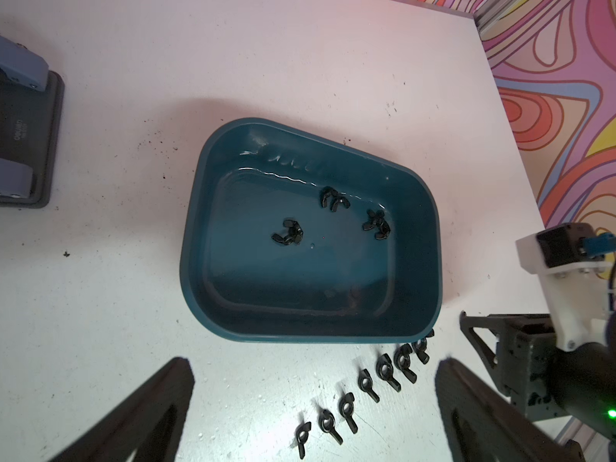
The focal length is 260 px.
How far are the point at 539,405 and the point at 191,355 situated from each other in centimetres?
29.5

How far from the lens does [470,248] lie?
39.1 cm

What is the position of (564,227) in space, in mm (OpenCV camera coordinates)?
(217, -3, 213)

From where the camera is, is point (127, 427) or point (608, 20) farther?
point (608, 20)

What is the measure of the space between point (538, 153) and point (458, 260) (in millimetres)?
371

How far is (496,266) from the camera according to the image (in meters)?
0.408

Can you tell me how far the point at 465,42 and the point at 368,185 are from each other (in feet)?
1.418

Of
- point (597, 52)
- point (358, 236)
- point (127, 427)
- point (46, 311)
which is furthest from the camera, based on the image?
point (597, 52)

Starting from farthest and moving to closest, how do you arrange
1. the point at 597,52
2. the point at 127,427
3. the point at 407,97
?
the point at 597,52, the point at 407,97, the point at 127,427

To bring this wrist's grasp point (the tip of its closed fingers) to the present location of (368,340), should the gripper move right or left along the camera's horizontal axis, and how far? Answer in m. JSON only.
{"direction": "right", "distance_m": 0.049}

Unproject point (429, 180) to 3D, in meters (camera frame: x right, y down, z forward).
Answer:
(0.183, -0.071, 0.382)

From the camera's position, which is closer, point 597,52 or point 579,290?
point 579,290

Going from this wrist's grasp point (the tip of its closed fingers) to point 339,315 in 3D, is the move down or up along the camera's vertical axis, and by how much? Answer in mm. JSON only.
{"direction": "down", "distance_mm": 36}

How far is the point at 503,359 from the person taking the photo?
0.786 ft

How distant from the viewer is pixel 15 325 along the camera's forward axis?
184 millimetres

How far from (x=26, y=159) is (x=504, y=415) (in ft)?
0.993

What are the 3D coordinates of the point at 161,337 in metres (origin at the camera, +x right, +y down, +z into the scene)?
(-0.121, 0.082, 0.217)

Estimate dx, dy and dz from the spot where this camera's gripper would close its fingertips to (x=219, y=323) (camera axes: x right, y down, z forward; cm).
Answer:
(-6.3, 1.1, 8.6)

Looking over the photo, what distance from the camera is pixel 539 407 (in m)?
0.213

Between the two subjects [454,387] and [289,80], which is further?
[289,80]

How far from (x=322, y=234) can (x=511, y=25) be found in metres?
0.634

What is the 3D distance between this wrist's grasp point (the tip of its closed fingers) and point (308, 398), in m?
0.190

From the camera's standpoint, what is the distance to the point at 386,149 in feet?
1.174

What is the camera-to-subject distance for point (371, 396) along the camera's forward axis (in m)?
0.277

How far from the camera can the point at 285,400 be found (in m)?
0.246

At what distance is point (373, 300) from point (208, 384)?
0.186m

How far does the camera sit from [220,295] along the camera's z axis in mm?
238
